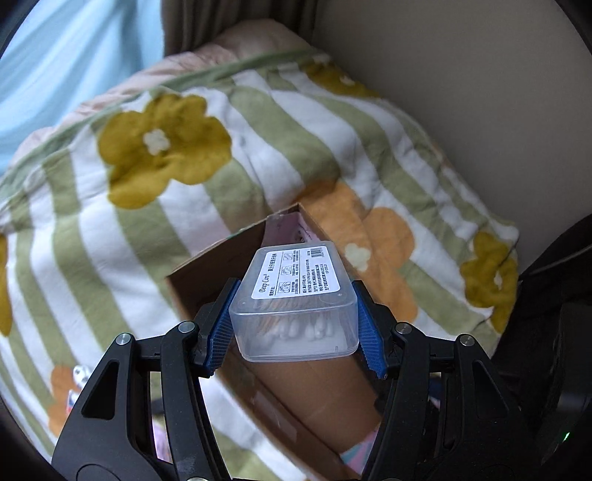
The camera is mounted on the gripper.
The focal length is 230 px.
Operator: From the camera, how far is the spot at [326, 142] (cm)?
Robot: 36.1 cm
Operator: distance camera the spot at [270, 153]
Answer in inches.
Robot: 13.6 in
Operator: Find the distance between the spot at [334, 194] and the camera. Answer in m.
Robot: 0.383 m
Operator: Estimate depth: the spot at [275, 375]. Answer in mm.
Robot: 250 mm
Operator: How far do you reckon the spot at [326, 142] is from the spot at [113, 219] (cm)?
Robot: 35.7 cm
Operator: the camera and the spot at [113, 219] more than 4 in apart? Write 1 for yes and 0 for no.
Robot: 1
